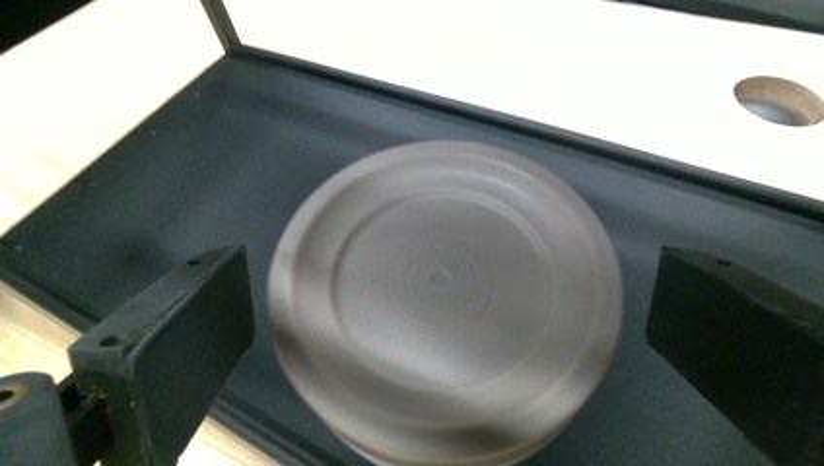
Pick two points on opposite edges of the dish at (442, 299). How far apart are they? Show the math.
True size ≈ 7.9 cm
Opposite edges: (269, 303), (622, 303)
Size in pixels = 622 - 269 = 353 px
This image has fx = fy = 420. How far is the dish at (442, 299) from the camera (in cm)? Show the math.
Depth = focal length · true size / size in pixels = 420 · 7.9 / 353 = 9.4 cm
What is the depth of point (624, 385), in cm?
16.1
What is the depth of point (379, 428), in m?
0.08
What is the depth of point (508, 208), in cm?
10.9
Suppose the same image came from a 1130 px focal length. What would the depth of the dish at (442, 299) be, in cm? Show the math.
Depth = focal length · true size / size in pixels = 1130 · 7.9 / 353 = 25.3 cm
